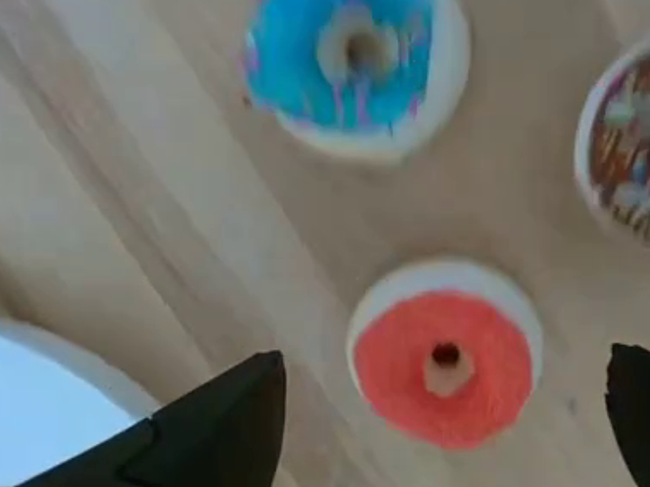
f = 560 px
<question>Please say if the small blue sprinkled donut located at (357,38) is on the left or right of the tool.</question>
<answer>From what I can see, left.</answer>
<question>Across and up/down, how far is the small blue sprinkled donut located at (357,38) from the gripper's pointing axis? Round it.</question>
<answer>Go 0.02m to the left and 0.06m up.</answer>
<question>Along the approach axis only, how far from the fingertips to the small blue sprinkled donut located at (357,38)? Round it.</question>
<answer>I'd say 0.03m.</answer>
